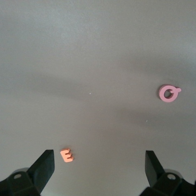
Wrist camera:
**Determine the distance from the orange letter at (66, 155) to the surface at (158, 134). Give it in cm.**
21.2

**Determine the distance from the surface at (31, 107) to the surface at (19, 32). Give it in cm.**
14.9

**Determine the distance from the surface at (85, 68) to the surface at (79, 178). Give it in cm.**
27.2

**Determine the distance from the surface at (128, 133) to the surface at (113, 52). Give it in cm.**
16.9

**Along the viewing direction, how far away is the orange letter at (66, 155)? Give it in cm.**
36.6

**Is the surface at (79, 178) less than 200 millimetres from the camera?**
No

